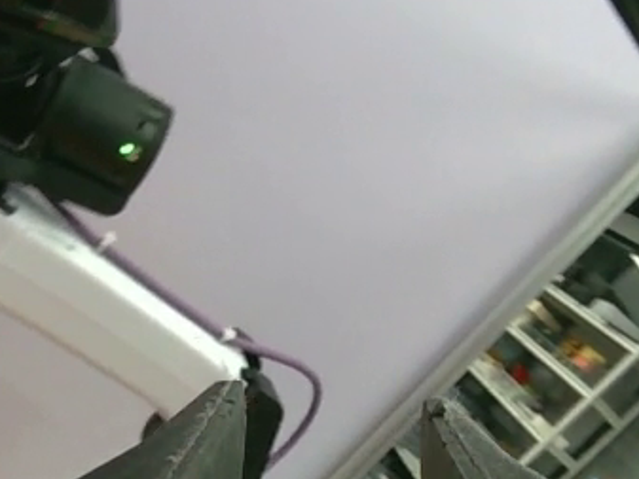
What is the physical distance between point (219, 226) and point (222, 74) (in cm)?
15.1

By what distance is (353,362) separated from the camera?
0.884 metres

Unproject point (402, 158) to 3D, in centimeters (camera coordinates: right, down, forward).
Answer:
(9.0, -8.6, 80.8)

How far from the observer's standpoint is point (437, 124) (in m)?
0.806

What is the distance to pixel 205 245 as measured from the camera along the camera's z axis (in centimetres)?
77.2

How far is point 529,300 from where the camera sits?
2.975ft

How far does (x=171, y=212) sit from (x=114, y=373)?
13.32 inches

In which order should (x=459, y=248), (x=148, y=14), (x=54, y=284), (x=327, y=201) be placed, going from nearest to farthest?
(x=54, y=284) → (x=148, y=14) → (x=327, y=201) → (x=459, y=248)

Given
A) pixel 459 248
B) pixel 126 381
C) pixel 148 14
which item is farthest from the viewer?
pixel 459 248

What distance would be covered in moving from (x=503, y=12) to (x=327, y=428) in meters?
0.519

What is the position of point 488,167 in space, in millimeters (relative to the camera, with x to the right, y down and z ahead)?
(191, -80, 845)

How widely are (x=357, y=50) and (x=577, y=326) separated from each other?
4126 millimetres

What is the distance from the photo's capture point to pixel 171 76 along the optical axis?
70.4 centimetres

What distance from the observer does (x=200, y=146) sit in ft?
2.409

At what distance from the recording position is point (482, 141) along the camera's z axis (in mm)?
831

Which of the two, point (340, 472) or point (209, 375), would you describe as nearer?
point (209, 375)

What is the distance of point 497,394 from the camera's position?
4436 millimetres

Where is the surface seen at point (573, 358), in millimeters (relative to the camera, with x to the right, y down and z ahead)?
(1527, 717, 4373)

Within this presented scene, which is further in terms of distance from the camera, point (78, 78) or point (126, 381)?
point (126, 381)

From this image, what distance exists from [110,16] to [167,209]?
0.453m

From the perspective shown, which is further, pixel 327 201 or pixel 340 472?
pixel 340 472

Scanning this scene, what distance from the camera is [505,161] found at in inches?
33.44

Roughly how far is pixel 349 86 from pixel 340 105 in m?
0.021
